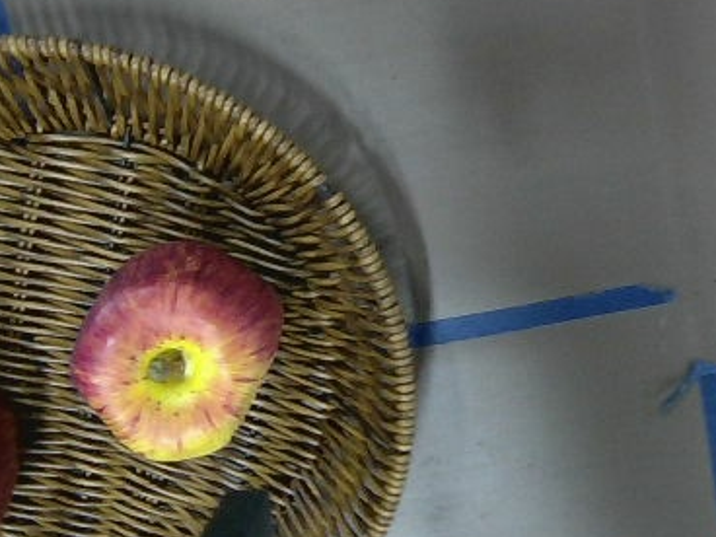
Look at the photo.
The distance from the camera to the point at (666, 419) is 355 mm.
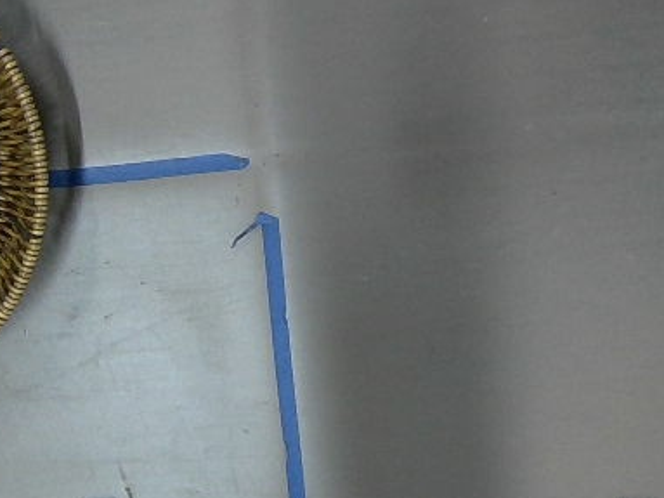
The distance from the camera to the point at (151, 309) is 462 mm.
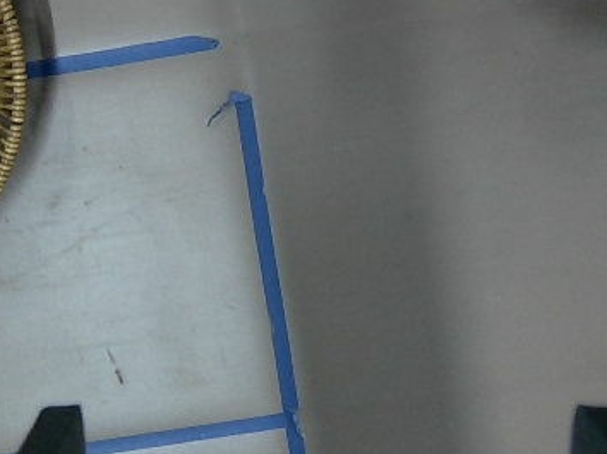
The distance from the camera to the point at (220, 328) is 487 mm.
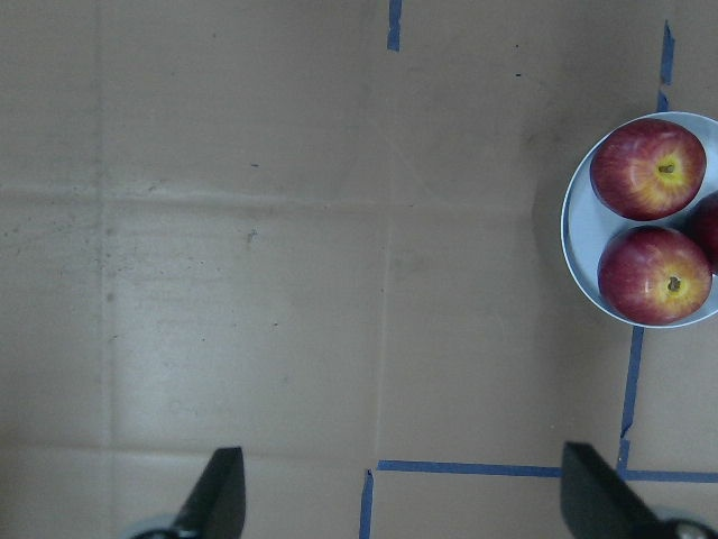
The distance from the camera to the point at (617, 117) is 450 mm.
